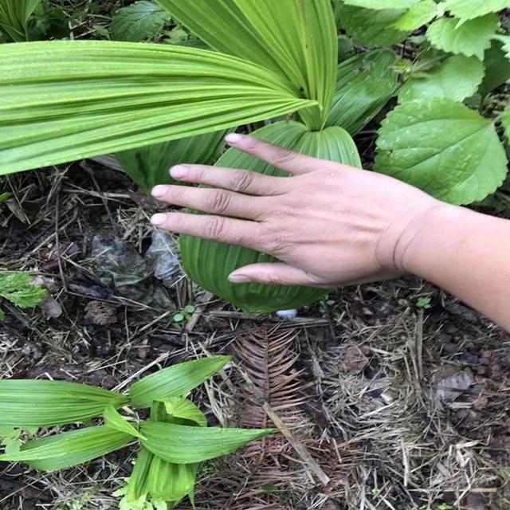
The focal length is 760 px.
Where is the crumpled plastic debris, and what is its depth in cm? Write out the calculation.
Position in the image: (127, 272)
Opposite edges: (92, 242), (172, 308)
Size in the image = √((172 - 92)² + (308 - 242)²) = 104 px
Actual size ≈ 8.0 cm
Depth = focal length · actual size / size in the image = 760 · 8.0 / 104 = 58.5 cm
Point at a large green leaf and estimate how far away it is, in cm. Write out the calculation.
Position in the image: (231, 256)
Opposite edges: (223, 298), (309, 132)
Size in the image = √((309 - 223)² + (298 - 132)²) = 187 px
Actual size ≈ 12.2 cm
Depth = focal length · actual size / size in the image = 760 · 12.2 / 187 = 49.6 cm
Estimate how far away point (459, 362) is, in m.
0.553
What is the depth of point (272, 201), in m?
0.460
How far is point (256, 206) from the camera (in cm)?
46.1
